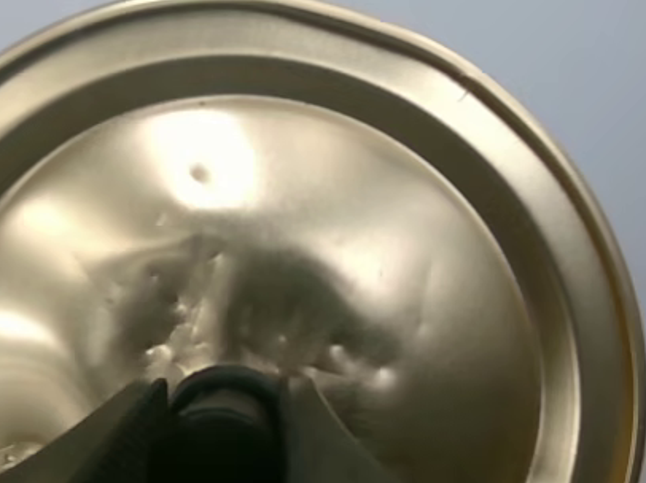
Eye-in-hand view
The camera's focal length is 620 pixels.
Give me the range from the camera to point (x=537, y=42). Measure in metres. 0.349 metres
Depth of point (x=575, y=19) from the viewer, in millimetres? 351 millimetres
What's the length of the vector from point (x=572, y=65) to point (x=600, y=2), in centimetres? 3.7 centimetres
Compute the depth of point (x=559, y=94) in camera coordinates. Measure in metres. 0.359 metres
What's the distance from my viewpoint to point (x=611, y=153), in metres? 0.375 metres
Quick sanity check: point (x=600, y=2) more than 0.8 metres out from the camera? no
